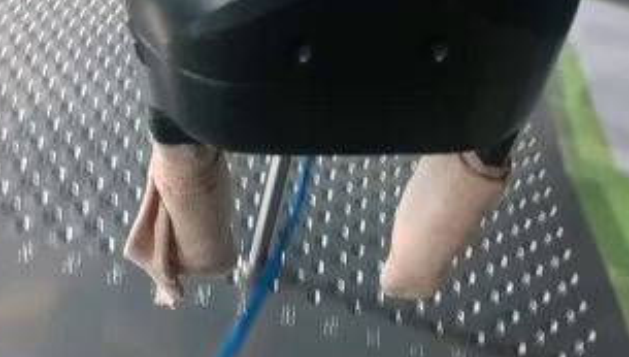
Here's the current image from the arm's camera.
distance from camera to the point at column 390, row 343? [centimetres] About 28.1cm.
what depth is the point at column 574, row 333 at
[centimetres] It's about 31.5cm away.
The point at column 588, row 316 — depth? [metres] About 0.328m.
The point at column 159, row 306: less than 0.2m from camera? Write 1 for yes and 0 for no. 0
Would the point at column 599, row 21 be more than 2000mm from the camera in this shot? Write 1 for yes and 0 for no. 0
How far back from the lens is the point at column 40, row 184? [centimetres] It's 30.9cm away.
